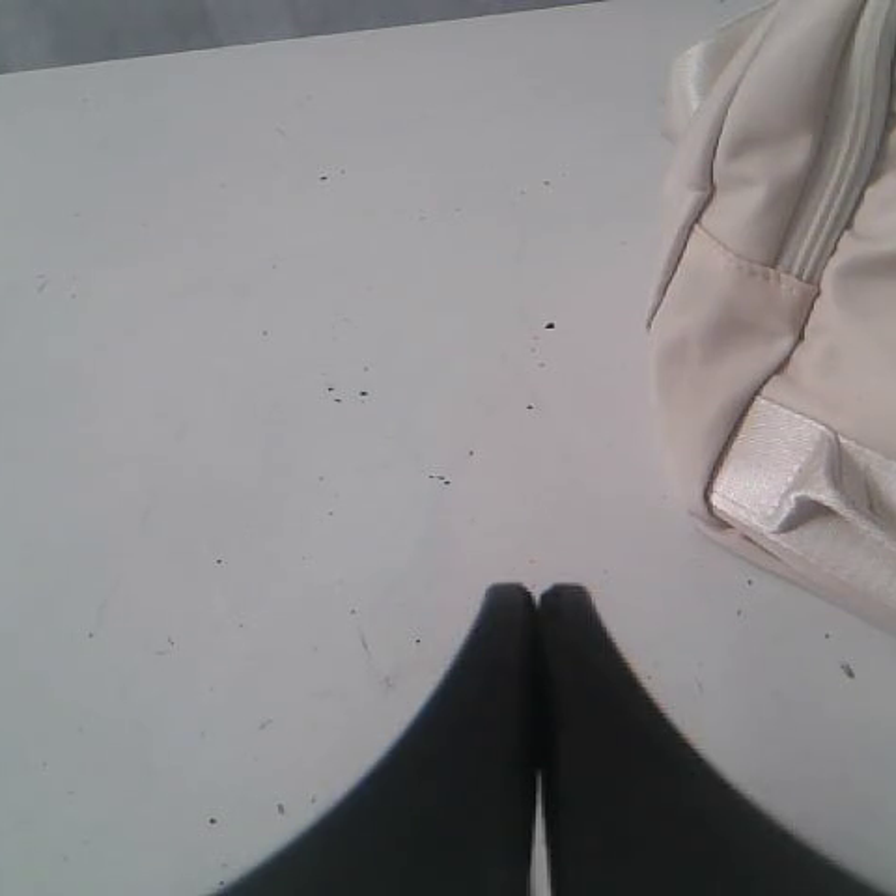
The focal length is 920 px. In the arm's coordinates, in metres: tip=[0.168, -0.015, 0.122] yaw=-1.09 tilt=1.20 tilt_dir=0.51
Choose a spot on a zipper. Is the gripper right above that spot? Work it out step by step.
Zipper: at (852, 139)
Where the gripper would land: below the picture
Offset right in the picture ≈ 0.085 m
Offset up in the picture ≈ 0.167 m
Picture right, in the arm's axes = (cos(yaw), sin(yaw)) = (cos(-1.09), sin(-1.09)) = (0.462, -0.887)
Picture up, in the arm's axes = (-sin(yaw), cos(yaw)) = (0.887, 0.462)
Move = offset right × picture right + offset up × picture up = 0.085 × (0.462, -0.887) + 0.167 × (0.887, 0.462) = (0.187, 0.002) m
Target = tip + move = (0.168, -0.015) + (0.187, 0.002) = (0.355, -0.013) m
Distance to move = √(0.187² + 0.002²) = 0.187 m
Lined up (within 0.02 m)? 0.187 ≥ 0.02, so no
